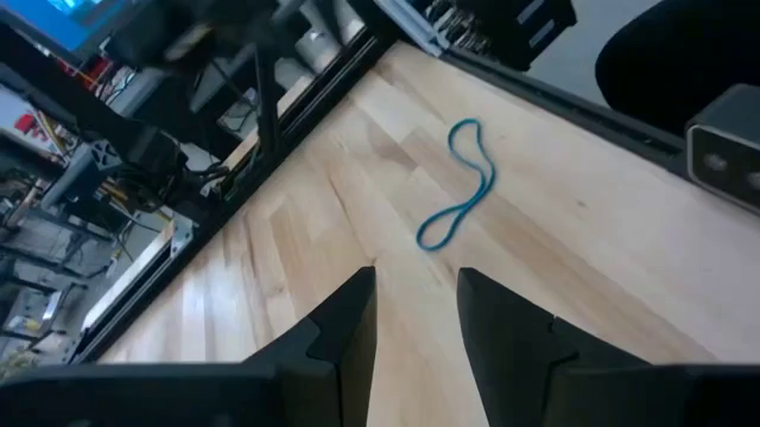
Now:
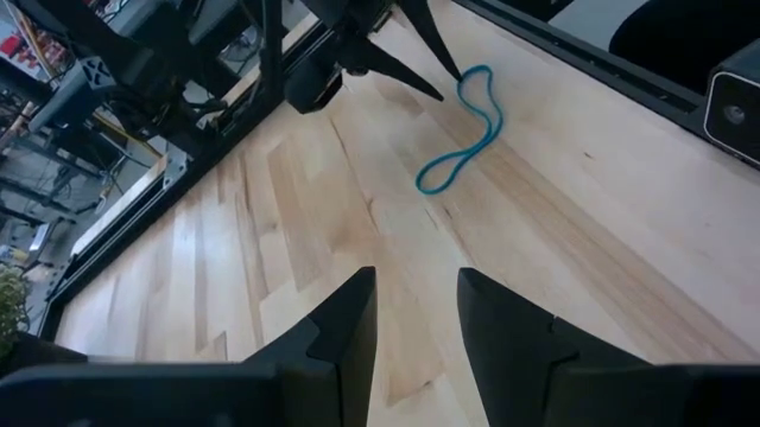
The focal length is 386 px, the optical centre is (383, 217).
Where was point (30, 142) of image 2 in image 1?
[43, 212]
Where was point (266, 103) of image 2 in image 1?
[266, 167]
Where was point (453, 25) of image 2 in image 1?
[438, 80]
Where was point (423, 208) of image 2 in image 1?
[425, 265]
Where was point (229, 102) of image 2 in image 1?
[230, 167]
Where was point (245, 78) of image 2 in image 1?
[244, 142]
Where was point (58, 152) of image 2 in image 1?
[70, 219]
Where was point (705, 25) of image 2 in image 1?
[676, 71]
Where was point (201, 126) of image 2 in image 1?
[204, 193]
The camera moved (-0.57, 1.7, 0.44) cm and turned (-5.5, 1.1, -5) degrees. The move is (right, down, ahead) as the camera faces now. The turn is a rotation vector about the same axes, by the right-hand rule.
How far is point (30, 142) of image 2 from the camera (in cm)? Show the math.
Match in image 1: (43, 212)
Lens distortion: small
Corrected for the turn = (43, 212) rotated by (5.5, -1.1, 5) degrees = (30, 144)
Parallax in y = 144 - 142 = 2 px, too small to triangulate
Estimated depth: about 379.7 cm
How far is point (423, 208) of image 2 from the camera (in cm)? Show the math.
Match in image 1: (425, 265)
Lens distortion: small
Corrected for the turn = (425, 265) rotated by (5.5, -1.1, 5) degrees = (415, 231)
Parallax in y = 231 - 208 = 23 px
Pixels from centre = 231 - 217 = 14 px
Depth = (focal length * move down - pixels from centre * move ahead) / parallax = (386 * 1.7 - 14 * 0.44) / 23 = (656.2 - 6.16) / 23 = 650.04 / 23 = 28.3 cm
